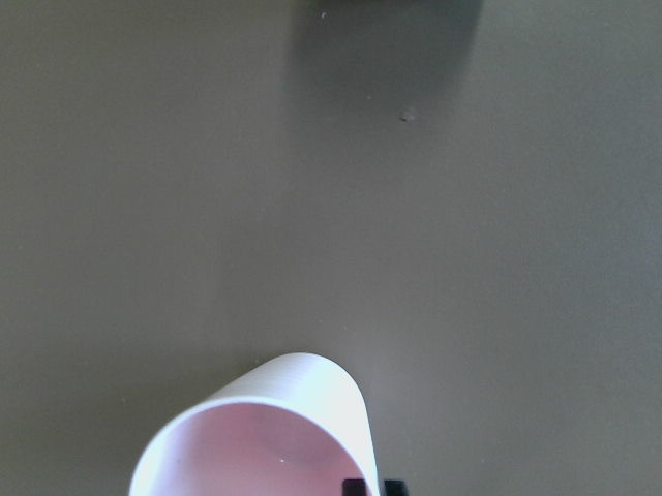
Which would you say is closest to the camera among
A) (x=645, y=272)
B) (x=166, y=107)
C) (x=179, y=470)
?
(x=179, y=470)

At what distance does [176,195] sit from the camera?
0.737ft

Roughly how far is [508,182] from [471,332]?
66 millimetres

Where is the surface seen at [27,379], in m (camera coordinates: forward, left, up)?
(0.242, 0.154, -0.068)

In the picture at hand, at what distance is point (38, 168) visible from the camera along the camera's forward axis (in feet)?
0.770

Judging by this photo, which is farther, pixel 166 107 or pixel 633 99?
pixel 166 107

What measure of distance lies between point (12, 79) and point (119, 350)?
0.472ft

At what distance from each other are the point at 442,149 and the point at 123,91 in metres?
0.151

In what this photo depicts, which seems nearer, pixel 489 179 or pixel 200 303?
pixel 489 179

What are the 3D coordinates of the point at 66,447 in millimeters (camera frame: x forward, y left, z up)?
(240, 134, -102)

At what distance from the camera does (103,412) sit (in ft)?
0.774

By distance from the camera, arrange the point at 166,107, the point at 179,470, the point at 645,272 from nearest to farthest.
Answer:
the point at 179,470 < the point at 645,272 < the point at 166,107

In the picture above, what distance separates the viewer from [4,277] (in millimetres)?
241

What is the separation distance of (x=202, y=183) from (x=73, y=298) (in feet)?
0.287

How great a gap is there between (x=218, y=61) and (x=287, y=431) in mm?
171

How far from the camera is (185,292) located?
22.6cm

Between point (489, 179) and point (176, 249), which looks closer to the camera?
point (489, 179)

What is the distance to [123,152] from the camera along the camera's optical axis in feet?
0.747

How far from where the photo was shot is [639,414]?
0.199 meters

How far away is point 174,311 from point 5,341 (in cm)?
9.4

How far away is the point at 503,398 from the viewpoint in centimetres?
20.7

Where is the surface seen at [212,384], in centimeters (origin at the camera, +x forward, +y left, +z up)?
(22.7, 5.7, -6.6)

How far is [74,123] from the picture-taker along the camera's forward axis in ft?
0.757
